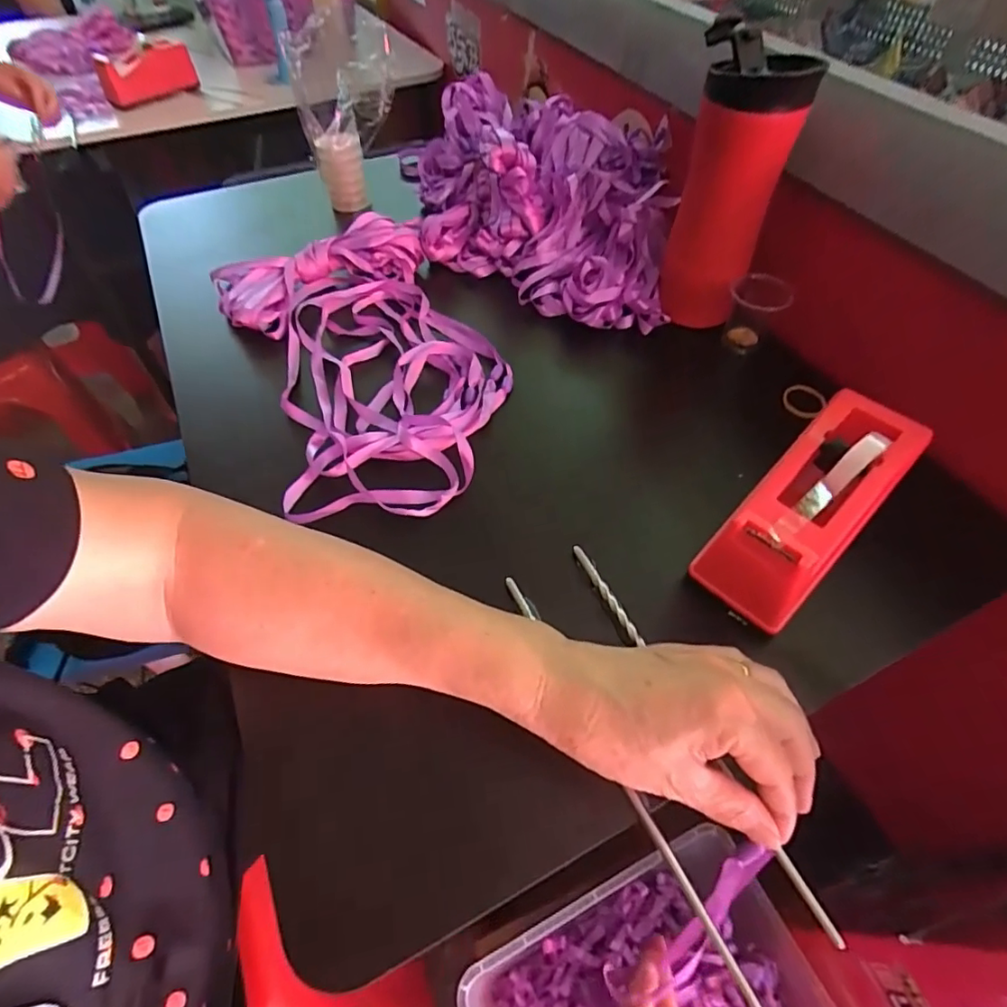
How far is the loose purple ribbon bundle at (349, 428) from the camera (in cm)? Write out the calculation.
Edges: (335, 235), (422, 518)
Physical size ≈ 25.1 cm
Size in pixels = √((422 − 335)² + (518 − 235)²) = 296 px
Focal length ≈ 550 px
Distance = focal length × physical size ÷ size in pixels = 550 × 25.1 ÷ 296 = 46.6 cm
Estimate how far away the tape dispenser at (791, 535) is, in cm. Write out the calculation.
Edges: (888, 408), (727, 606)
Physical size ≈ 15.7 cm
Size in pixels = √((888 − 727)² + (606 − 408)²) = 255 px
Distance = focal length × physical size ÷ size in pixels = 550 × 15.7 ÷ 255 = 33.9 cm
